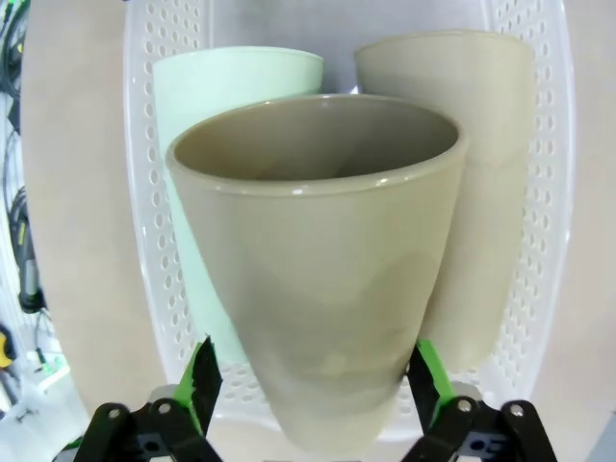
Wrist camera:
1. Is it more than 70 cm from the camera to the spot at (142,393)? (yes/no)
No
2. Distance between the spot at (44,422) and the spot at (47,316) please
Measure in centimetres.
19.7 cm
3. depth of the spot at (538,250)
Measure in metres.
0.145 m
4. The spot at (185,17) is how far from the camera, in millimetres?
178 mm
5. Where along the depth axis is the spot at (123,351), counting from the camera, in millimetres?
296 mm
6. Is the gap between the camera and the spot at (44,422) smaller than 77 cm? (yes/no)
Yes
